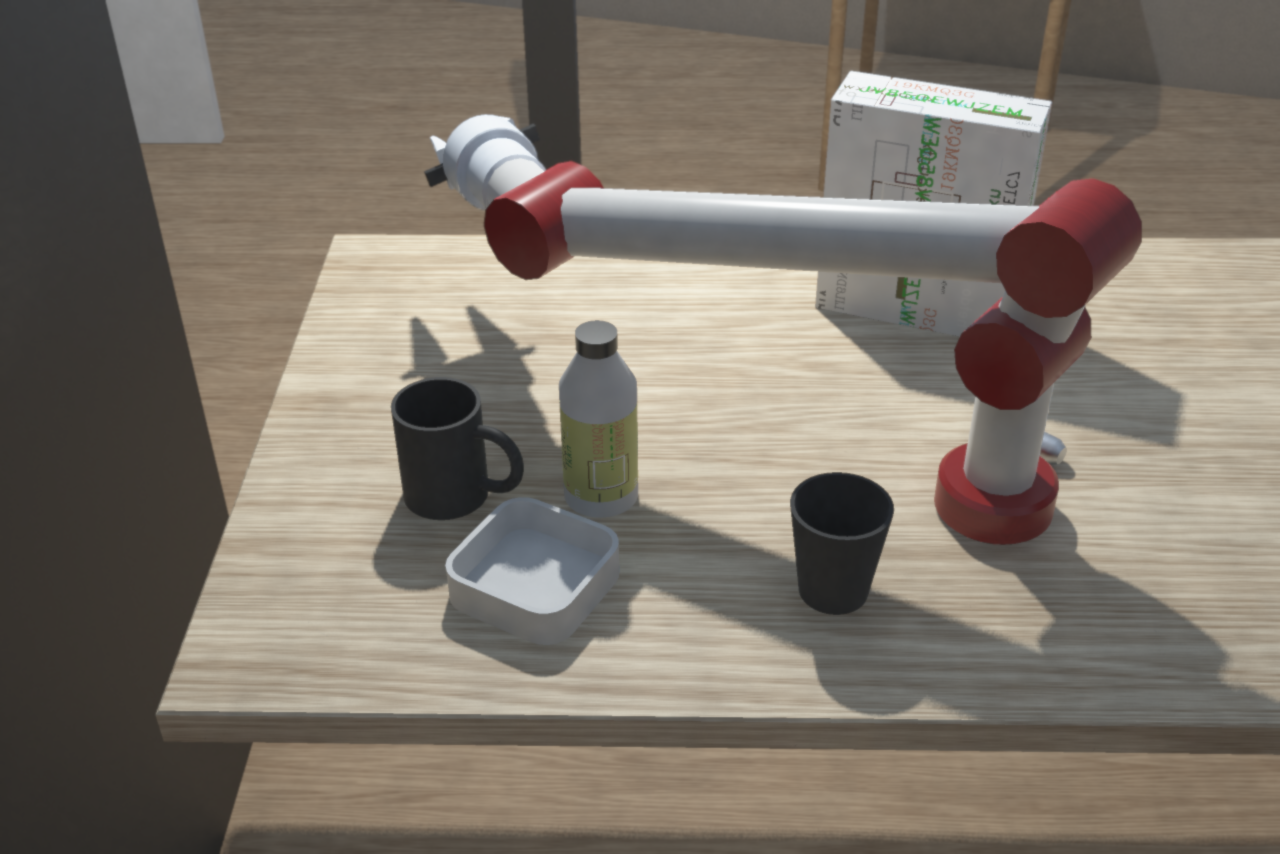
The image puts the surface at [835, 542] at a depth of 94.6 centimeters.
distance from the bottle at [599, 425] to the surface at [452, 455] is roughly 11.0 centimeters
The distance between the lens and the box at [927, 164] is 118.4 centimeters.
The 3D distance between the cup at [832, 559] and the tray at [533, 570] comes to 21.7 centimeters.
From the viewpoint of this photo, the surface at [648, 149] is 299.5 centimeters away.
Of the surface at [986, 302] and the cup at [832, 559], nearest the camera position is the cup at [832, 559].
